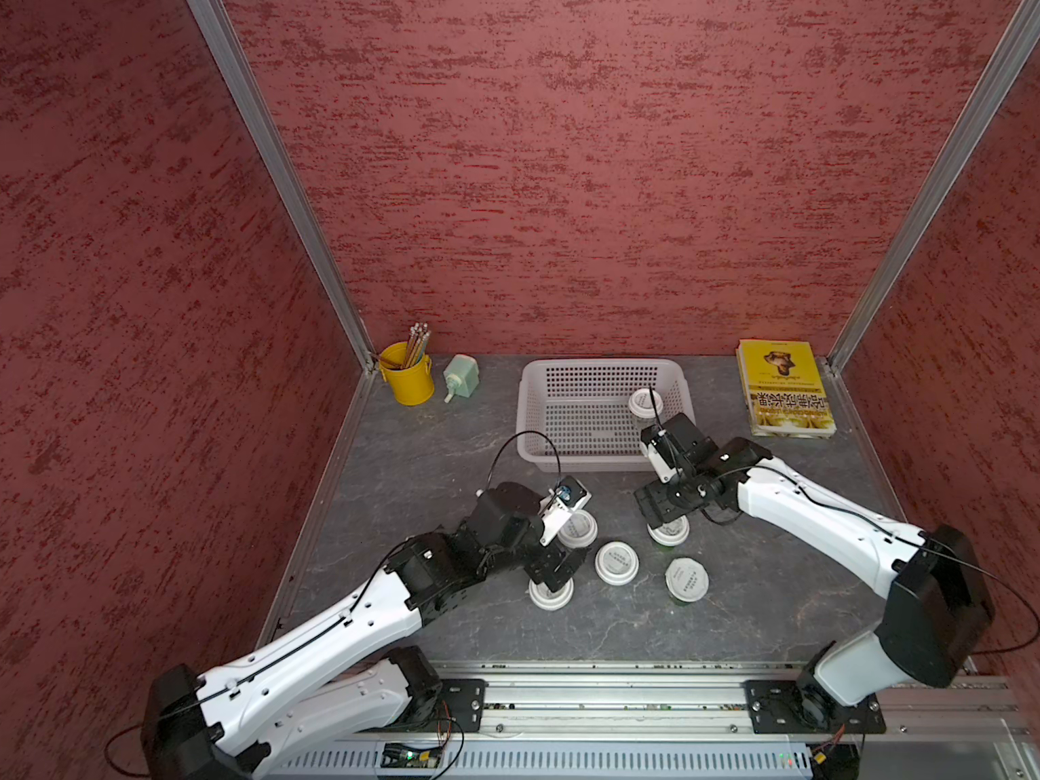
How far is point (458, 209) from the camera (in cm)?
96.0
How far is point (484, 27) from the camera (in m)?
0.733
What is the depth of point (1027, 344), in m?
0.744
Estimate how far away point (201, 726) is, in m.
0.449
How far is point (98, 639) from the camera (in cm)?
57.3
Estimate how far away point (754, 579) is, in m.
0.887
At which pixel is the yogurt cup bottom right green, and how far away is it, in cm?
(686, 578), 82.2 cm
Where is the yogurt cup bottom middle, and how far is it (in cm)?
(617, 563), 83.7 cm
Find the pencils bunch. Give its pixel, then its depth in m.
(418, 337), 1.036 m
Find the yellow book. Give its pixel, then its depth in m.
(783, 384), 1.145 m
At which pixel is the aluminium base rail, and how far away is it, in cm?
(931, 704), 77.6 cm
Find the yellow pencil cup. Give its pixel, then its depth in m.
(412, 385), 1.101 m
